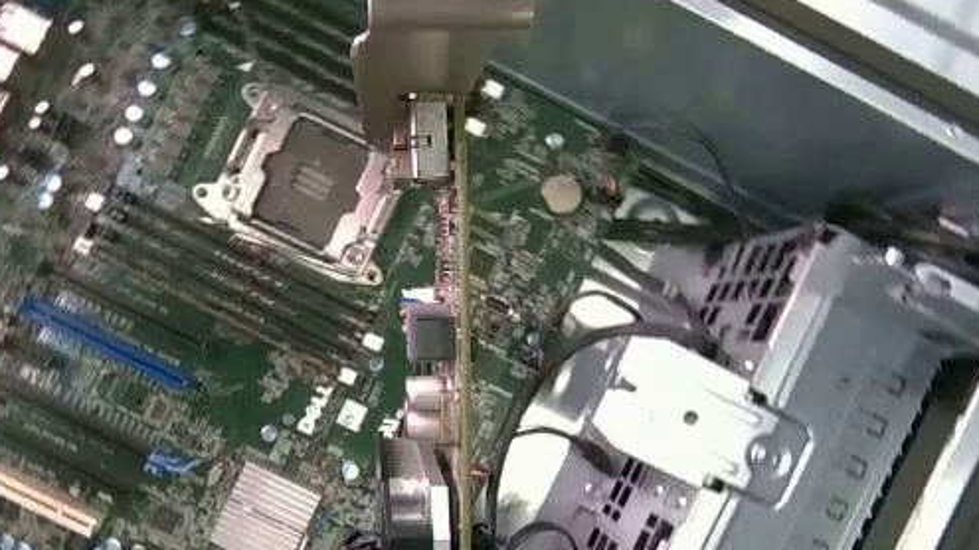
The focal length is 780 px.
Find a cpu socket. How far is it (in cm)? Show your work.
Position in the image: (303, 190)
Opposite edges: (233, 149), (389, 218)
Size in the image = √((389 − 233)² + (218 − 149)²) = 171 px
Actual size ≈ 8.4 cm
Distance from the camera = focal length × actual size ÷ size in the image = 780 × 8.4 ÷ 171 = 38.3 cm
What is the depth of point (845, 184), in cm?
32.3
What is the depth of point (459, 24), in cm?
11.9
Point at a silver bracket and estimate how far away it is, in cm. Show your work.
Position in the image: (677, 412)
Opposite edges: (614, 382), (798, 469)
Size in the image = √((798 − 614)² + (469 − 382)²) = 204 px
Actual size ≈ 8.4 cm
Distance from the camera = focal length × actual size ÷ size in the image = 780 × 8.4 ÷ 204 = 32.1 cm
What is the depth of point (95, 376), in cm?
38.5
